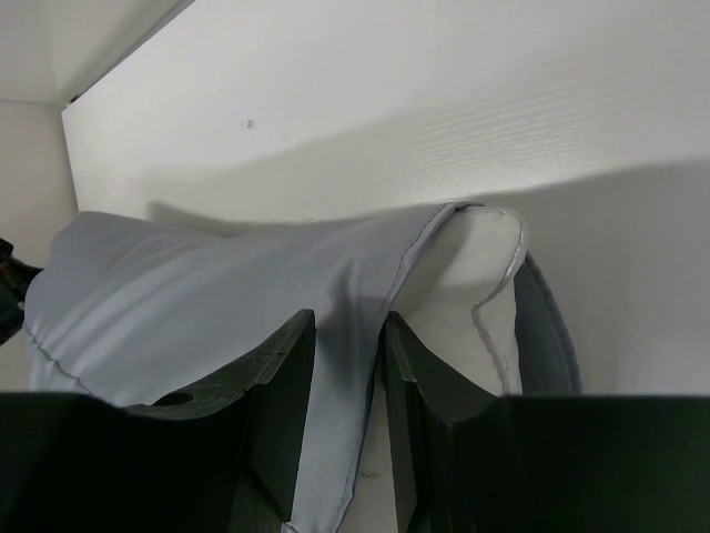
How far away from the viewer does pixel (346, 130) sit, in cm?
roughly 35.0 centimeters
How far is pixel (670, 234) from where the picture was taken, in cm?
roughly 21.9 centimeters
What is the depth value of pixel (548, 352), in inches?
roughly 9.3 inches
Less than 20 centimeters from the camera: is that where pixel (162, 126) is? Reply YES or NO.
NO
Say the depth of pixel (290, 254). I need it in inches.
roughly 9.2 inches
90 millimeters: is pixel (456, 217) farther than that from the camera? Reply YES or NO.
YES
